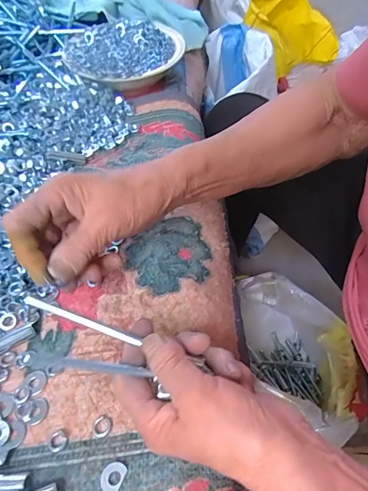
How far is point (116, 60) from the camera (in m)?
0.534
